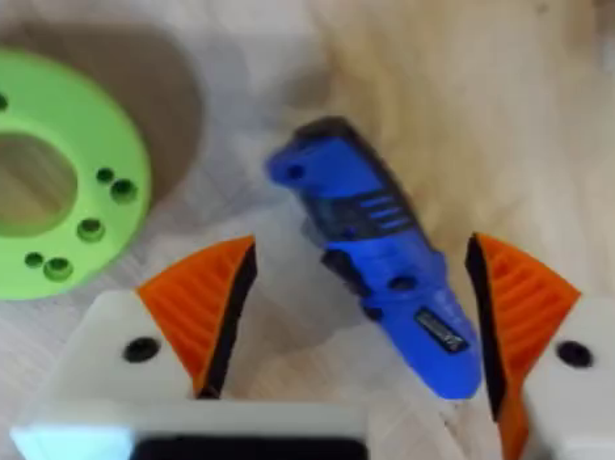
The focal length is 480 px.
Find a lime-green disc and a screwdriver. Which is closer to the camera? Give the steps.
Lime-green disc: at (19, 185), depth ≈ 18.4 cm
Screwdriver: at (378, 253), depth ≈ 23.0 cm
Depths: 18.4 < 23.0
Answer: lime-green disc
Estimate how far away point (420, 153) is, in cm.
27.4
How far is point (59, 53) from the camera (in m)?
0.177
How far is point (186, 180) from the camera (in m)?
0.216
